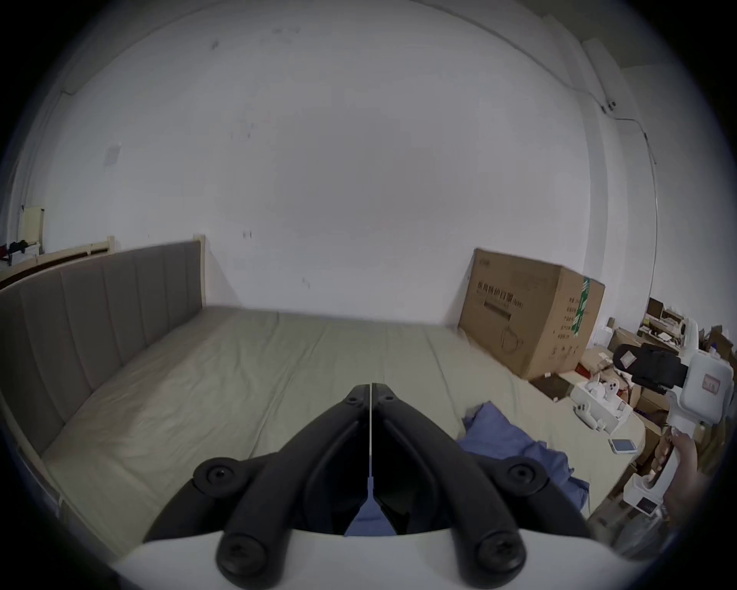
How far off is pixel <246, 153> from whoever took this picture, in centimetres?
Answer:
85.4
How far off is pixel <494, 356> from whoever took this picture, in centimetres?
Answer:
93.3
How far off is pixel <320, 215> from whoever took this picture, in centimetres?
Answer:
101.2
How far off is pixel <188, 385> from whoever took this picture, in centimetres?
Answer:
44.0
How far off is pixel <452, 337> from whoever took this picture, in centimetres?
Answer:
109.5
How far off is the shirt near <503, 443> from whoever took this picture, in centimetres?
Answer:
41.4
